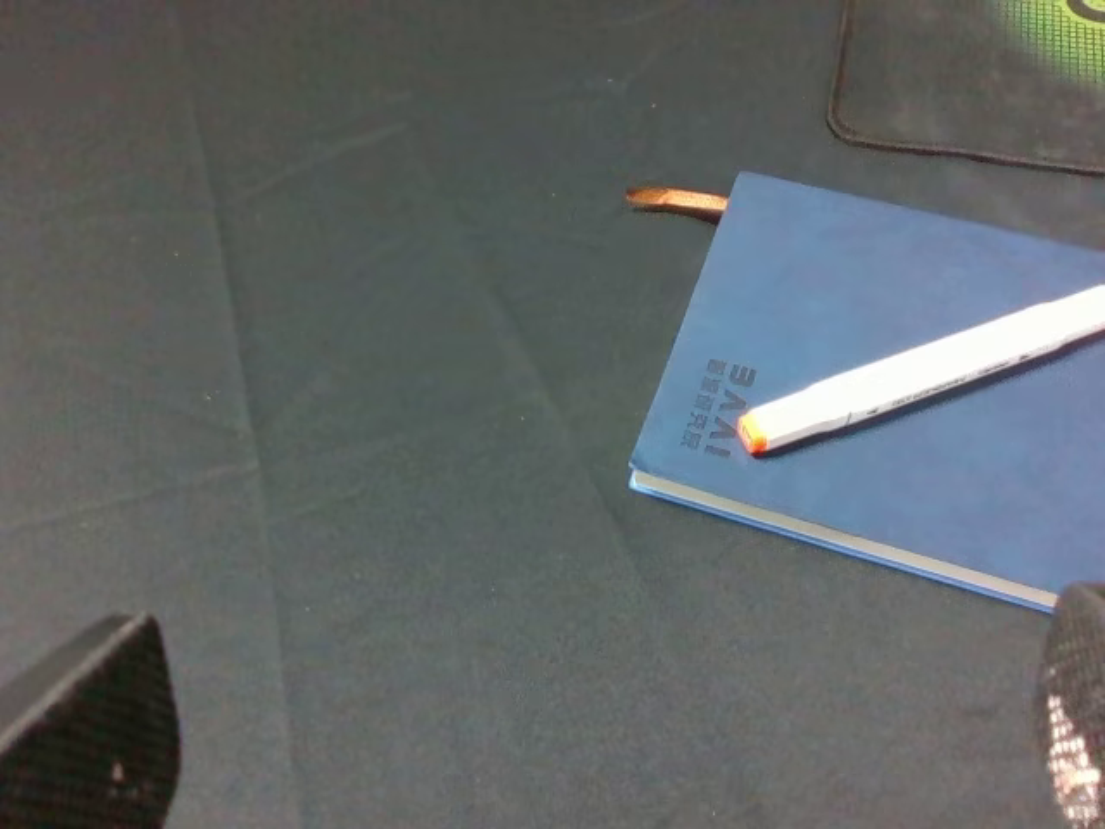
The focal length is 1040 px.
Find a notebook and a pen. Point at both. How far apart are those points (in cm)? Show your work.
Notebook: pixel (969, 491), depth ≈ 37.3 cm
Pen: pixel (903, 379), depth ≈ 38.3 cm
Difference in the image plane ≈ 4.5 cm
Depth difference = 38.3 - 37.3 = 1.0 cm
Distance = sqrt(difference in the image plane^2 + depth difference^2) = sqrt(4.5^2 + 1.0^2) = 4.6 cm
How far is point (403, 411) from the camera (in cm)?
41.3
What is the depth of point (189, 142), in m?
0.502
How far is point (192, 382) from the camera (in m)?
0.424
